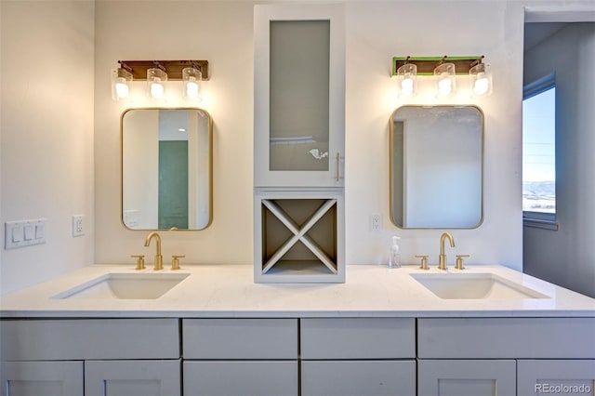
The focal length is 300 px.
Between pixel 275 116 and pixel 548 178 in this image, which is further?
pixel 548 178

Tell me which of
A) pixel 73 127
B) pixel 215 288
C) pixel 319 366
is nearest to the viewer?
pixel 319 366

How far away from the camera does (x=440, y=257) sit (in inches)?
66.1

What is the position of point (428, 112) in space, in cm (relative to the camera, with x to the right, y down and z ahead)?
(76, -50, 174)

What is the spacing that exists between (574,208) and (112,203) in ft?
9.90

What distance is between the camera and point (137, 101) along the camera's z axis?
176cm

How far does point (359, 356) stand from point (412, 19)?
1816 mm

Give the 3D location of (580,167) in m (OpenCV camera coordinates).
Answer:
(1.89, -0.20, 2.00)

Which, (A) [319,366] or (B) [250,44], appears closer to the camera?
(A) [319,366]

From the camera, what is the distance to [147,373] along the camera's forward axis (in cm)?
112

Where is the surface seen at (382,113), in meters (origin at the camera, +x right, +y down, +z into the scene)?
(0.50, -0.49, 1.76)

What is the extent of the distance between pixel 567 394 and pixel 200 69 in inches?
88.4

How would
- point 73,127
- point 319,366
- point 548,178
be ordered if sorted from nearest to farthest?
point 319,366 → point 73,127 → point 548,178

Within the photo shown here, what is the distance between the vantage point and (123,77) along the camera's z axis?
1.69 m

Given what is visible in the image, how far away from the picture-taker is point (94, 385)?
3.67ft

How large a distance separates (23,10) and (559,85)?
3.19 meters

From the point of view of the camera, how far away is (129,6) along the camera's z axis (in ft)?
5.77

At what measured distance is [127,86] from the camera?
1.71 m

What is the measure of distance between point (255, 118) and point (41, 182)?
1057 mm

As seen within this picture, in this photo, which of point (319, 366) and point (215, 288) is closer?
point (319, 366)

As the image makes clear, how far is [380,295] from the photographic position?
1264 mm

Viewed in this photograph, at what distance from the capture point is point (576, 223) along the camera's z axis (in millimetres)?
2053

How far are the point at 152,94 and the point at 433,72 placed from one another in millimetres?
1613
